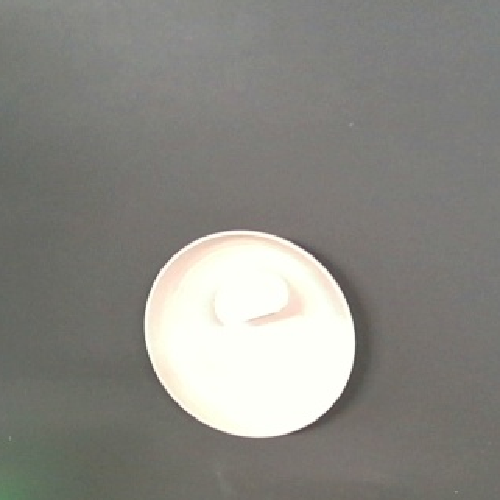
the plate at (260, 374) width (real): 19.1 centimeters
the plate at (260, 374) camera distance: 56.8 centimeters
